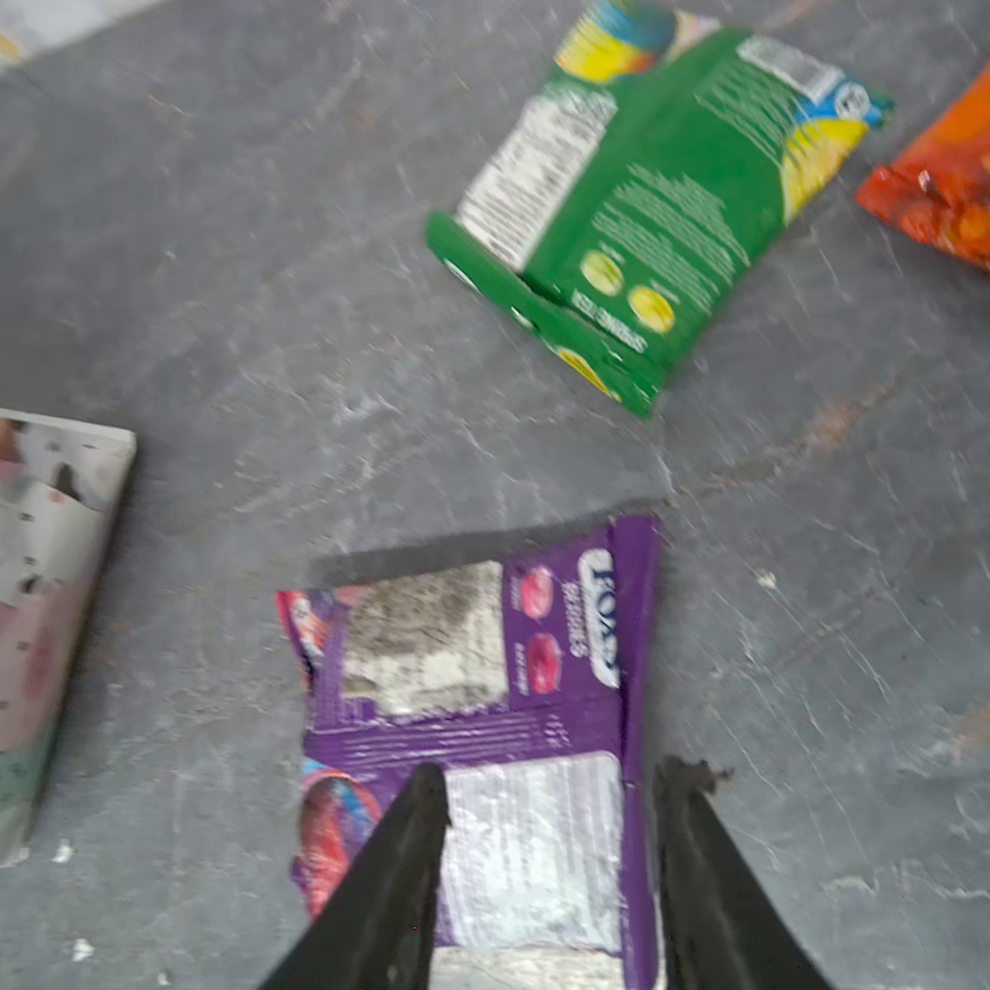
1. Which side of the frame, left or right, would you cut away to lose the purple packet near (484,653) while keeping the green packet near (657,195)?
left
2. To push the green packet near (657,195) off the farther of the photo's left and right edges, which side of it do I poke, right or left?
right
